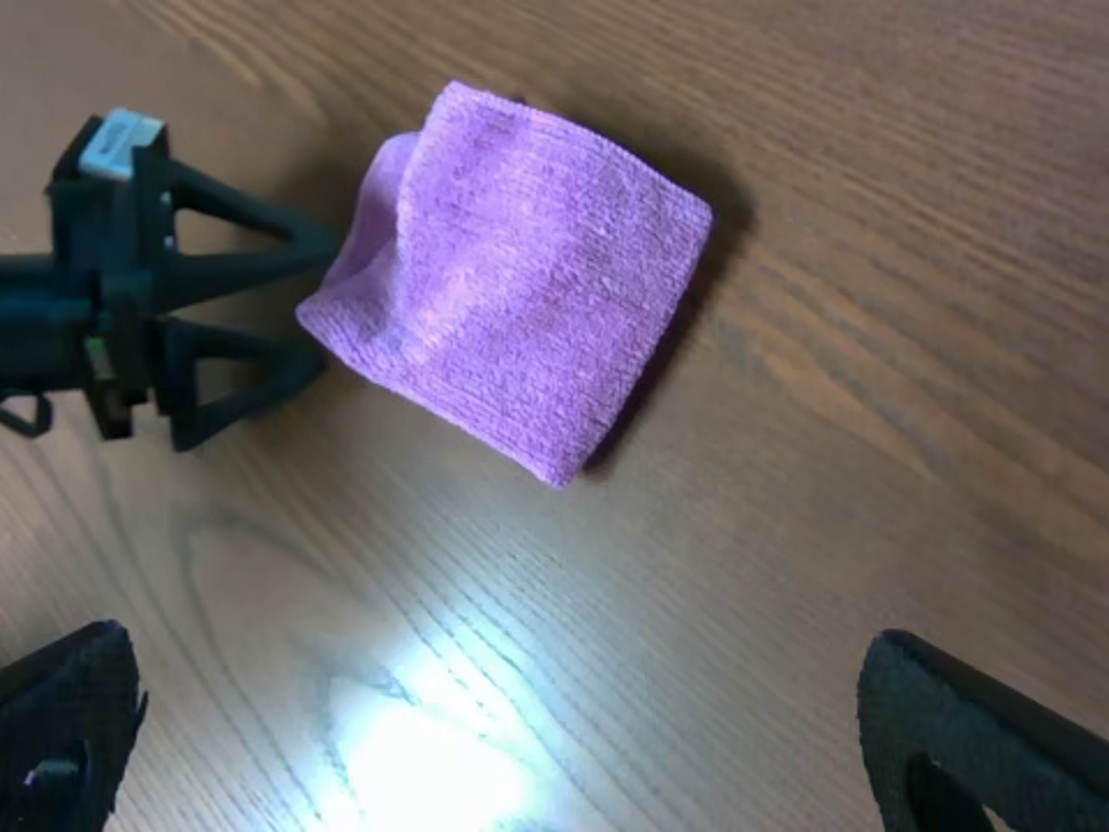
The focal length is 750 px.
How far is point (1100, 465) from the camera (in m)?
0.253
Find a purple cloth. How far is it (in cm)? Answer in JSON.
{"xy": [493, 301], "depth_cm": 30.5}
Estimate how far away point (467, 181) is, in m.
0.306
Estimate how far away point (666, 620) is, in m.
0.293
